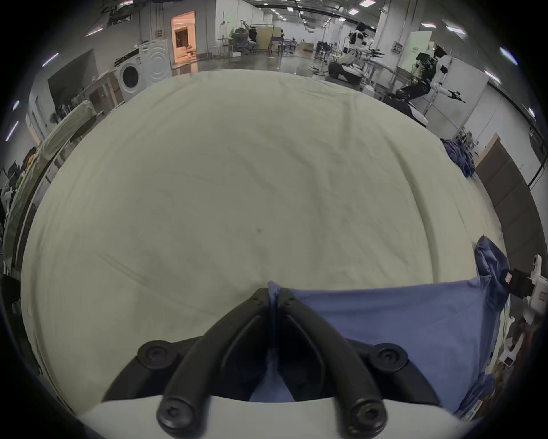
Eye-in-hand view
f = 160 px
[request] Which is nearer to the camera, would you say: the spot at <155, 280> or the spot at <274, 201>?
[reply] The spot at <155, 280>
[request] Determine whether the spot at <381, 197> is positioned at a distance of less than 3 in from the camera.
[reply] No
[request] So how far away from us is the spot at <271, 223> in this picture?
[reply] 5.3 in
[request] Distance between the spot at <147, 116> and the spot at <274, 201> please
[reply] 14.1 in
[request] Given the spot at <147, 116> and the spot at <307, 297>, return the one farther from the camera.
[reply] The spot at <147, 116>
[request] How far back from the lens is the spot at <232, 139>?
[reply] 7.4 in
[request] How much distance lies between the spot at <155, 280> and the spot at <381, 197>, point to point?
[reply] 9.6 in
